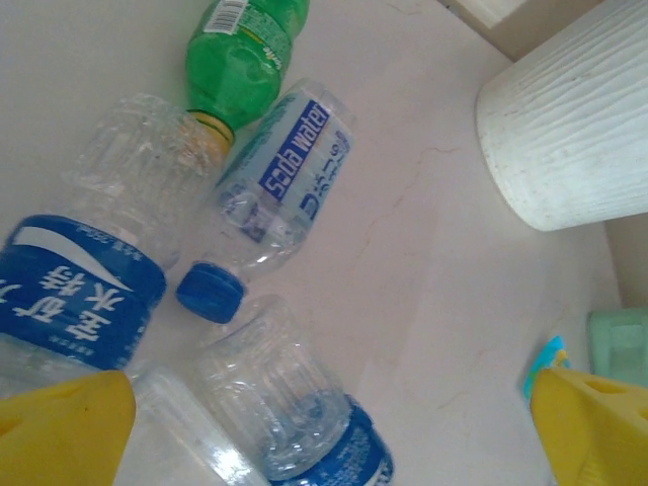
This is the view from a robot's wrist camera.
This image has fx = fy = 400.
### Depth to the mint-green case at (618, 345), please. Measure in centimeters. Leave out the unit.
49.4

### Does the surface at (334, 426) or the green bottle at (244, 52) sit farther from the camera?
green bottle at (244, 52)

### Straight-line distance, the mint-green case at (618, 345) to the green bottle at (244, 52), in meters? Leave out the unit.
0.549

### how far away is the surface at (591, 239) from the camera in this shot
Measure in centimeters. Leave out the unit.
62.0

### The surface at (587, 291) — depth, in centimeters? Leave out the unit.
56.3

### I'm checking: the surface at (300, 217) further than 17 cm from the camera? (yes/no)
yes

